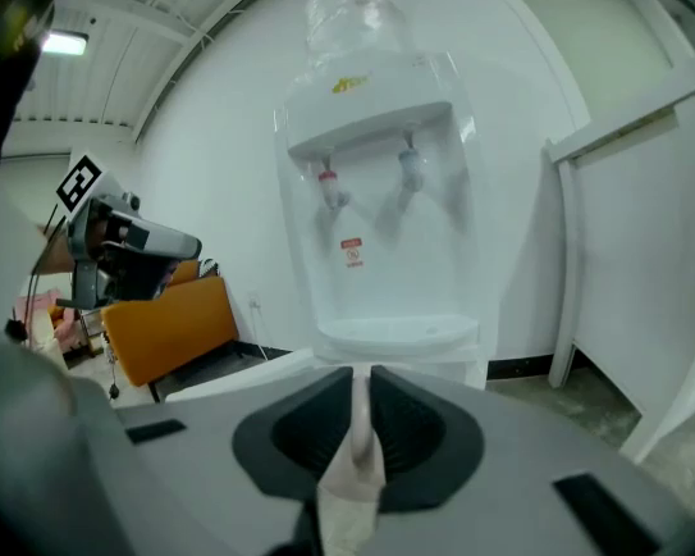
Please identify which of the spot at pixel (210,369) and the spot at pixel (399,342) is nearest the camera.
The spot at pixel (399,342).
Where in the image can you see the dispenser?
(379,203)
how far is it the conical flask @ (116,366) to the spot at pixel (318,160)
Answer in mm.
Not in frame.
